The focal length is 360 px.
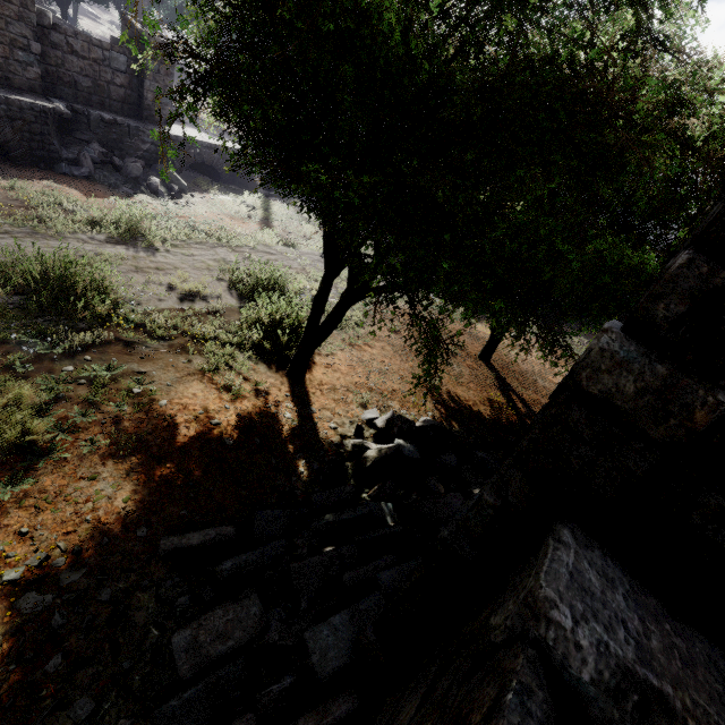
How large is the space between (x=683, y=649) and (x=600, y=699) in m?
0.46

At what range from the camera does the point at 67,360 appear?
202 inches

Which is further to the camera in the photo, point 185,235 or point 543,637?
point 185,235

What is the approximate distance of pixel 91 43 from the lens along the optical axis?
11.9 meters

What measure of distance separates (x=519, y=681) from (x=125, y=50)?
1897 centimetres

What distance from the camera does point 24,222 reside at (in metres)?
7.60

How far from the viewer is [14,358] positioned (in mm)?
4738

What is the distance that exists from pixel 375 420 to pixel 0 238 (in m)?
7.82

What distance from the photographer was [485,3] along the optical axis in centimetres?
338

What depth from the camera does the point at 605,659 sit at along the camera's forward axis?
1.12 metres

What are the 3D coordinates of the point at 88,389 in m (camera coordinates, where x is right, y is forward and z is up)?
(-3.58, 4.74, -0.35)

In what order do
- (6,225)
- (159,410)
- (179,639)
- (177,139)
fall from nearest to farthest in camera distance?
(179,639) → (159,410) → (6,225) → (177,139)

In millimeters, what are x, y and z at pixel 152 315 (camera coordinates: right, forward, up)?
(-3840, 6625, 859)

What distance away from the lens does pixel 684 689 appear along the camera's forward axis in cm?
115

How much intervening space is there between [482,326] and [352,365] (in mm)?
8448

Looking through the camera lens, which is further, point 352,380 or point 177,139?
point 177,139

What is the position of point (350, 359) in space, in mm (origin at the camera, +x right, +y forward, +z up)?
(-271, 8273, 65)

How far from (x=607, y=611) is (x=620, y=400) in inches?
29.8

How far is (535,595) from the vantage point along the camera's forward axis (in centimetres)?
125

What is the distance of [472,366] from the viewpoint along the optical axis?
35.4ft

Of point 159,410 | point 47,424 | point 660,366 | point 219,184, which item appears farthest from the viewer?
point 219,184

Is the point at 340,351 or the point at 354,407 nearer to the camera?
the point at 354,407

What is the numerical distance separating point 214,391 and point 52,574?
295 centimetres
